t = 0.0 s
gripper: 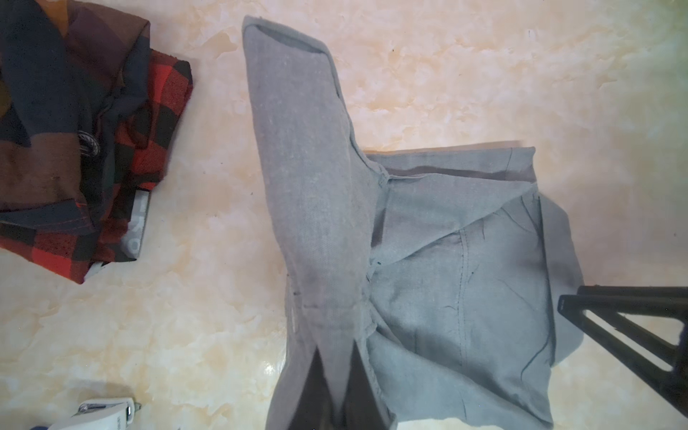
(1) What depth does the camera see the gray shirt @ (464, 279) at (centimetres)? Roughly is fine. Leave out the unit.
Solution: 25
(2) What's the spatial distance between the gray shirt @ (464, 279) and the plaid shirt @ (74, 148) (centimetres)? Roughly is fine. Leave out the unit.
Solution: 37
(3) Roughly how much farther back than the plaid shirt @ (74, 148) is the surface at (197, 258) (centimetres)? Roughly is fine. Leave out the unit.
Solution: 8
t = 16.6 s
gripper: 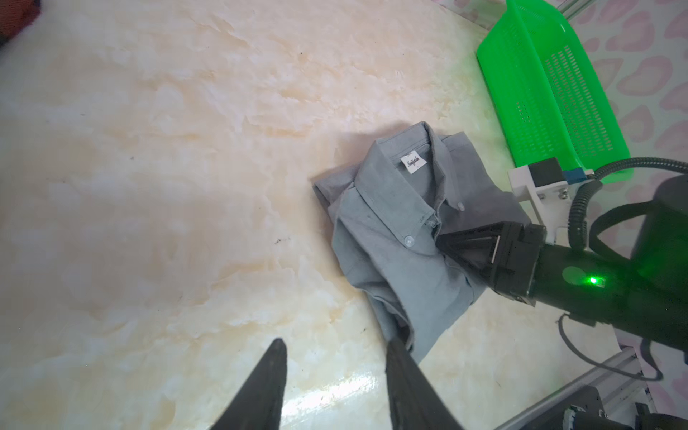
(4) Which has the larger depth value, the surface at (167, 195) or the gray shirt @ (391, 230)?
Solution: gray shirt @ (391, 230)
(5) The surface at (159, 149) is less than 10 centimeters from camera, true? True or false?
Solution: false
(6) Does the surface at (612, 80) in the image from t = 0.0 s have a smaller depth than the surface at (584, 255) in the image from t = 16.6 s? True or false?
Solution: false
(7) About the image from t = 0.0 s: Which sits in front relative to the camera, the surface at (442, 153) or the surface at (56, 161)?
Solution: surface at (56, 161)
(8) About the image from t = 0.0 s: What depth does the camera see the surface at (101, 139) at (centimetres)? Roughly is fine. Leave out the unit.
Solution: 22
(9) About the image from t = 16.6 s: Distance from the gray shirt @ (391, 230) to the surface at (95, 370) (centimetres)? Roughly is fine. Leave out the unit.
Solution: 27
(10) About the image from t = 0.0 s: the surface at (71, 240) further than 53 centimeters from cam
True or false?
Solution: false
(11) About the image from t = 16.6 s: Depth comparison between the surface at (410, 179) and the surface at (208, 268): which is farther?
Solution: surface at (410, 179)
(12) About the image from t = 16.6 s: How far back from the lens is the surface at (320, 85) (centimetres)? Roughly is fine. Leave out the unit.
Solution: 32
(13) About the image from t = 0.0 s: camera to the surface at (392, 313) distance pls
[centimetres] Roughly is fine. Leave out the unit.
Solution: 25
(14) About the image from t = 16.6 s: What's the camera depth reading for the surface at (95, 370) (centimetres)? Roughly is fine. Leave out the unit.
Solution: 17
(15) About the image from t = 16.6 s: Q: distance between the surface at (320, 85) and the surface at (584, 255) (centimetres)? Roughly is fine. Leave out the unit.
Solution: 33
